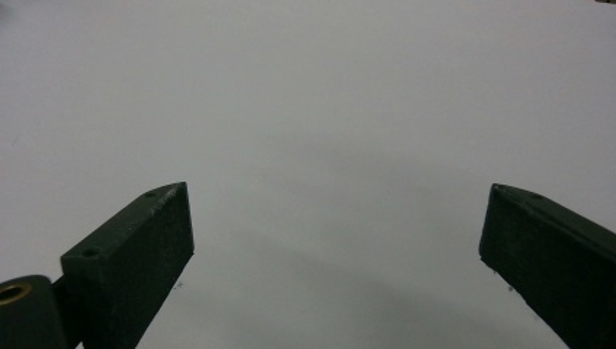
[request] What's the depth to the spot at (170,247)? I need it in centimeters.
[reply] approx. 8 cm
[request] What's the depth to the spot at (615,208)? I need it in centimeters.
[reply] approx. 15 cm
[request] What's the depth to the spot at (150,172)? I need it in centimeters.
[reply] approx. 17 cm
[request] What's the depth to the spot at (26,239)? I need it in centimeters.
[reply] approx. 14 cm
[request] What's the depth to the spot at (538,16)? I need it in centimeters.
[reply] approx. 28 cm
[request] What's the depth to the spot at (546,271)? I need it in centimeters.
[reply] approx. 7 cm
